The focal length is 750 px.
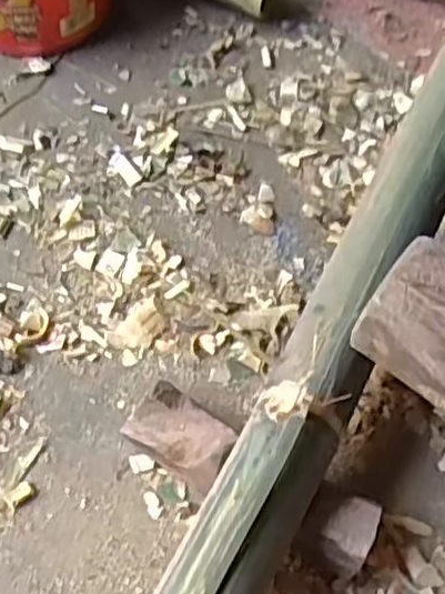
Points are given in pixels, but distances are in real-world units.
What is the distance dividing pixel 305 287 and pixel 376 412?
10.5 centimetres

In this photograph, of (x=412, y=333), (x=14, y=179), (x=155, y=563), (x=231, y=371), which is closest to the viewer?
(x=412, y=333)

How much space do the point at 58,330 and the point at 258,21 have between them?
339mm

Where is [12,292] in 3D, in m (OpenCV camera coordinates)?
(-0.153, -0.003, 0.535)

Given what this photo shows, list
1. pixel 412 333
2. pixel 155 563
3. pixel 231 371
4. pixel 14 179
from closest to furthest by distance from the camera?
pixel 412 333
pixel 155 563
pixel 231 371
pixel 14 179

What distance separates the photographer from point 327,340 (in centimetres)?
43.0

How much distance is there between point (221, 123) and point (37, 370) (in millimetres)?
258

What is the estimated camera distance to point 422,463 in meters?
0.509

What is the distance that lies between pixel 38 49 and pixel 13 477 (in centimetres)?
36.5

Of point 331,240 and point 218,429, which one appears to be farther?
point 331,240

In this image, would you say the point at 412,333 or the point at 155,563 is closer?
the point at 412,333

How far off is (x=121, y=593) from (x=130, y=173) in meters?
0.313

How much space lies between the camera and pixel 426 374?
0.378 metres

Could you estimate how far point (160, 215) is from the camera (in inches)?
22.82

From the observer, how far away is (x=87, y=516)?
1.522ft

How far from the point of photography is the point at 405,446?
513 mm

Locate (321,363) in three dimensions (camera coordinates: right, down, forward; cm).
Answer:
(5.5, 3.8, 42.7)

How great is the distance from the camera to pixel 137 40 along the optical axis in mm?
669

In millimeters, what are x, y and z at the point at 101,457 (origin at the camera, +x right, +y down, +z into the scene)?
(-80, 106, 484)

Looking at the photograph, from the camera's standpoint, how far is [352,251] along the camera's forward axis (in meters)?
0.486

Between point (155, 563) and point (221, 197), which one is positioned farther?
point (221, 197)

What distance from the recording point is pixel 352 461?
19.79 inches

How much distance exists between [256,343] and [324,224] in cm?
12.0
